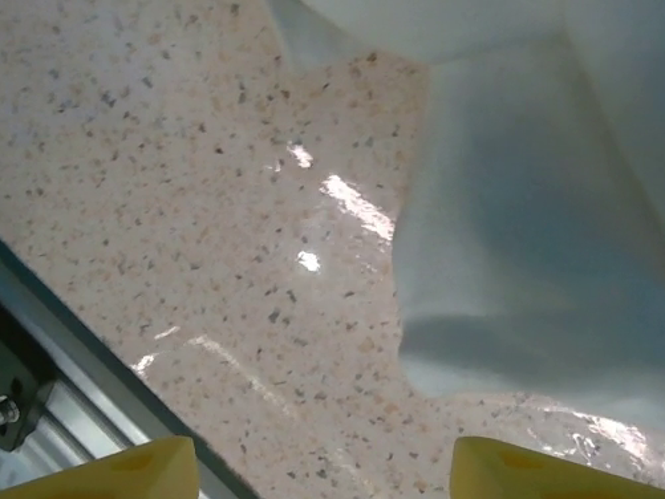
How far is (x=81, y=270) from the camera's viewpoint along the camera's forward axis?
0.632ft

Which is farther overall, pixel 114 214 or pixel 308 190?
pixel 114 214

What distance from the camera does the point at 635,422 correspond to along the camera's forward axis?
124 millimetres

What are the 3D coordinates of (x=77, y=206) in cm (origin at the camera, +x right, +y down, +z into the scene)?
(-9.1, -1.5, 18.3)

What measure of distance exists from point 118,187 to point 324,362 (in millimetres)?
89

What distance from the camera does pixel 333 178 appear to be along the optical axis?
13.8 centimetres

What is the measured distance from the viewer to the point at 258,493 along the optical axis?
188 mm

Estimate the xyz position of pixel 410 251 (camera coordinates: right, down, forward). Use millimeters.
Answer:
(20, 1, 135)

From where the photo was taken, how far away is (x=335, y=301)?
0.489ft

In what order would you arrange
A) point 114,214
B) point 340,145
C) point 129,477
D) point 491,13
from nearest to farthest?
point 129,477 → point 491,13 → point 340,145 → point 114,214

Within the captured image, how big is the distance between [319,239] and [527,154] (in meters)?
0.058

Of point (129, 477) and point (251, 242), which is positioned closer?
point (129, 477)

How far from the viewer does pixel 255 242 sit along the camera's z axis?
0.155 meters

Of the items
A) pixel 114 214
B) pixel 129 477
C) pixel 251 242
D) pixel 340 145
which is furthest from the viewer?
pixel 114 214

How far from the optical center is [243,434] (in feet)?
0.598

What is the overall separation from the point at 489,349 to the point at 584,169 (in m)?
0.050

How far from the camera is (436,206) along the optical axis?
0.128 metres

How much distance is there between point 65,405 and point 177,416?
6.7 cm

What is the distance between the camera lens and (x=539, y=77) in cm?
11.1

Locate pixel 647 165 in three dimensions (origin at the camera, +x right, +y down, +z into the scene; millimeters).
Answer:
(64, -17, 108)

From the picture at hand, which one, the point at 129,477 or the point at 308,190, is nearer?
the point at 129,477

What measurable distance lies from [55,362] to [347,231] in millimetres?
157

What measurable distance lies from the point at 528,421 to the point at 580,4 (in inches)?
3.85
